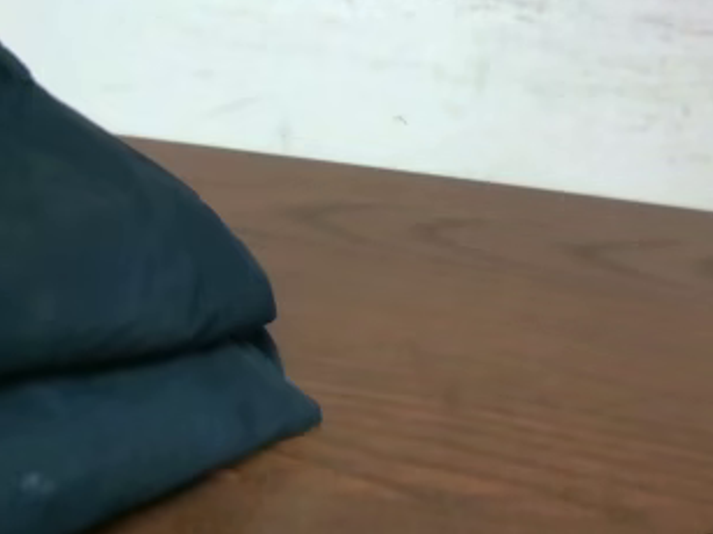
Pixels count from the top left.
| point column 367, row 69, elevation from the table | 3.1 in |
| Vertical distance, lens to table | 9.6 in |
